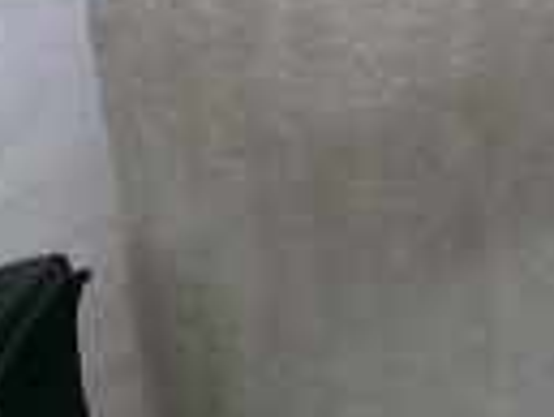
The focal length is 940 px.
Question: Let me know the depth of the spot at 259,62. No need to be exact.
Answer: 4 inches

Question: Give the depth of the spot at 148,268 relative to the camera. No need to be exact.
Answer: 4 inches

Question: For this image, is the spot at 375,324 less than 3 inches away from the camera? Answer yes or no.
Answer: no

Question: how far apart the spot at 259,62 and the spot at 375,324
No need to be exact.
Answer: 1 inch

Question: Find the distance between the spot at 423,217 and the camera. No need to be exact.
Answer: 4 inches

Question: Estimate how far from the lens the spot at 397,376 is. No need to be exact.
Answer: 4 inches

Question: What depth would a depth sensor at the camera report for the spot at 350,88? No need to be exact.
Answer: 4 inches

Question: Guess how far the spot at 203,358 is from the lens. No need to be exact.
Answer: 4 inches

